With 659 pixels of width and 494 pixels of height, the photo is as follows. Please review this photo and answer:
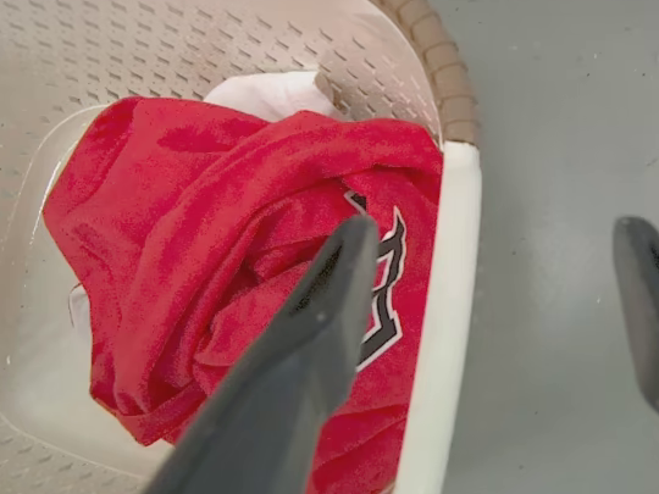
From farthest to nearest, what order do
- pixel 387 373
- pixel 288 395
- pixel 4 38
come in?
pixel 4 38, pixel 387 373, pixel 288 395

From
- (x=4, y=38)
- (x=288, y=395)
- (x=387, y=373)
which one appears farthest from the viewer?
(x=4, y=38)

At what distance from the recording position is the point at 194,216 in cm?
24.6

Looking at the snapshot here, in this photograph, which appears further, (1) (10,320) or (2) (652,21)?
(1) (10,320)

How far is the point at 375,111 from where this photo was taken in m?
0.259

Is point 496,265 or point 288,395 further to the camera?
point 496,265

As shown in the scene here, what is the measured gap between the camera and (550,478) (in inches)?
10.79

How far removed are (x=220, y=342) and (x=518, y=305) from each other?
13.4 centimetres

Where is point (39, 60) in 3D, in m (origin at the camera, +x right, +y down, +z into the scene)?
(-0.146, -0.097, 0.347)

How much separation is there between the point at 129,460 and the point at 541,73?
0.920 ft

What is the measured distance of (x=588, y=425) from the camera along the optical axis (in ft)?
0.880

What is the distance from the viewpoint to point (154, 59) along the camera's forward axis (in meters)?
0.314

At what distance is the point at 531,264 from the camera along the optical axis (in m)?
0.282

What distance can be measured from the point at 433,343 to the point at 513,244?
5.70 inches

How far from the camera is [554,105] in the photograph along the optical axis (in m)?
0.280

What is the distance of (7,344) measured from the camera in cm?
38.7

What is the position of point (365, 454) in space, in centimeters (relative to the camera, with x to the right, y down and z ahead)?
(1.5, 8.5, 25.8)

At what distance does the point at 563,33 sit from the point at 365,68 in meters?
0.116

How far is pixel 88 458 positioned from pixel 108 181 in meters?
0.148

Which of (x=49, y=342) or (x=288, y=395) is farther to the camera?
(x=49, y=342)

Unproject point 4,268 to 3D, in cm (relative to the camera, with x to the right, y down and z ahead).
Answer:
(-17.5, 1.1, 38.6)

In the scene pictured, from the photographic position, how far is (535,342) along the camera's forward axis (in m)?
0.280

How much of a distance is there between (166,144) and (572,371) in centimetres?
20.3
